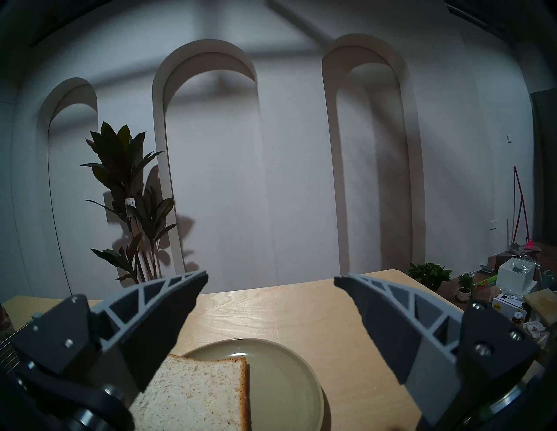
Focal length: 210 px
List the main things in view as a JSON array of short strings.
["gripper fingers", "slice of bread", "plate", "table", "tall leafy plant", "small green plants", "white wall with arched niches"]
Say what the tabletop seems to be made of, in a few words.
Light-coloured wood
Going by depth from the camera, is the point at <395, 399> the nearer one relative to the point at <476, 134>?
Yes
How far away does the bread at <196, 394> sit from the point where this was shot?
Estimated at 0.19 m.
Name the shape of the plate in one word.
Round
